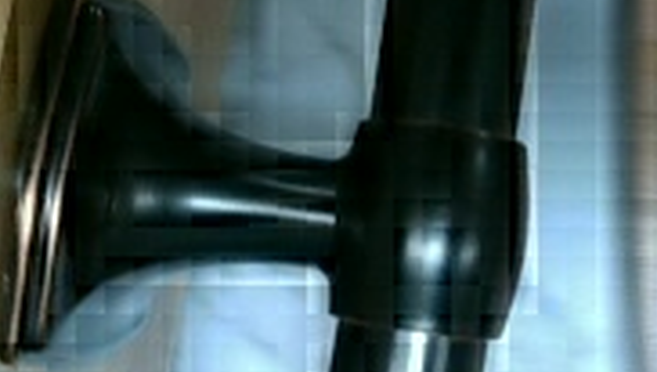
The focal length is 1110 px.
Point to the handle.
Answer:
(463, 41)

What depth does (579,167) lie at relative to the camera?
0.744 feet

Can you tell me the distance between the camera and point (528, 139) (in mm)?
229

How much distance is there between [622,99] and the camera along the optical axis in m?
0.23

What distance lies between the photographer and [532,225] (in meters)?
0.23

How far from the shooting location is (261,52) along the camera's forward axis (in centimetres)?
23.9

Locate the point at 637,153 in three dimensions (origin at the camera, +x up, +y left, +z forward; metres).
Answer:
(0.006, -0.063, 0.224)

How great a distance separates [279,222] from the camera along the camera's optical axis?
0.393 ft

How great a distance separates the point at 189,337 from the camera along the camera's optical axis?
23.9 centimetres

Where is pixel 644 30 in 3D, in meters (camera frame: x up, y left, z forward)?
(0.032, -0.065, 0.225)

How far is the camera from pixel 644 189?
22.4 cm
